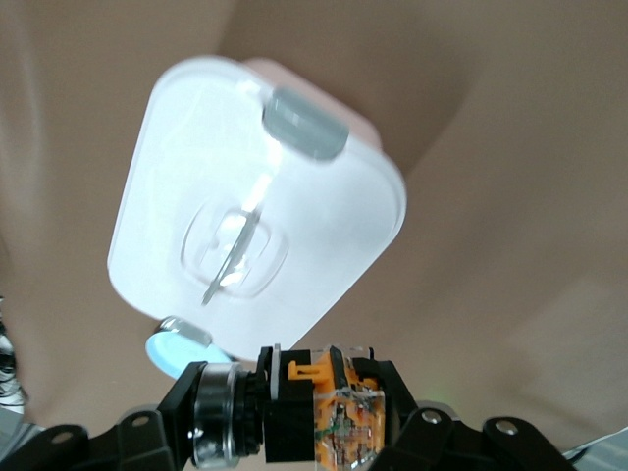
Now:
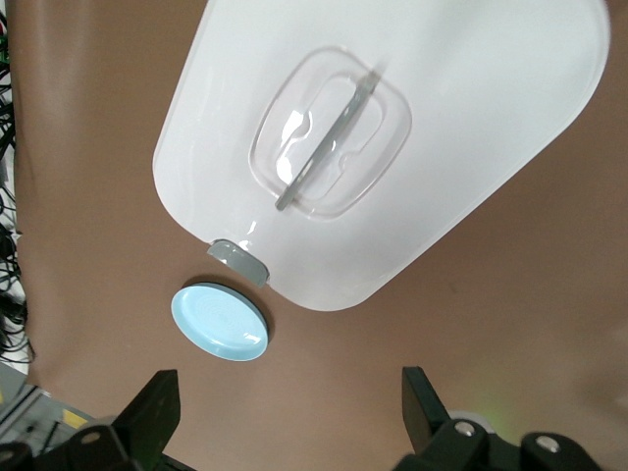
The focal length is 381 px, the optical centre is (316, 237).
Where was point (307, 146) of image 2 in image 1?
[220, 255]
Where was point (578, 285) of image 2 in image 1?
[470, 305]
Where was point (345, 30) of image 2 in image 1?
[229, 187]
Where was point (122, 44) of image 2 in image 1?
[71, 151]
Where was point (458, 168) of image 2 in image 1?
[329, 265]
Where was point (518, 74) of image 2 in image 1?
[351, 210]
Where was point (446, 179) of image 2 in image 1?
[323, 271]
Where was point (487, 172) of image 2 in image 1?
[349, 266]
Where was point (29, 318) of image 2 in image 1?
[19, 367]
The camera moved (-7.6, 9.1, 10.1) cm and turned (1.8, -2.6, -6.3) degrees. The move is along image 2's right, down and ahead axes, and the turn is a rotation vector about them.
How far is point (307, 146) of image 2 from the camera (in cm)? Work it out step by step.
Same point in image 1: (220, 255)
Lens distortion: small
Without the rotation = (220, 255) rotated by (-1.8, 2.6, 6.3) degrees = (236, 257)
Disparity in y = 257 - 146 = 111 px
Pixels from centre = 257 - 237 = 20 px
Depth = (focal length * move down - pixels from centre * move ahead) / disparity = (381 * 9.1 - 20 * 10.1) / 111 = (3467.1 - 202) / 111 = 3265.1 / 111 = 29.4 cm
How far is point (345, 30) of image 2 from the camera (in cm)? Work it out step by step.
Same point in image 1: (229, 187)
Lens distortion: small
Without the rotation = (229, 187) rotated by (-1.8, 2.6, 6.3) degrees = (253, 191)
Disparity in y = 191 - 30 = 161 px
Pixels from centre = 191 - 237 = -46 px
Depth = (focal length * move down - pixels from centre * move ahead) / disparity = (381 * 9.1 - (-46) * 10.1) / 161 = (3467.1 - (-464.6)) / 161 = 3931.7 / 161 = 24.4 cm
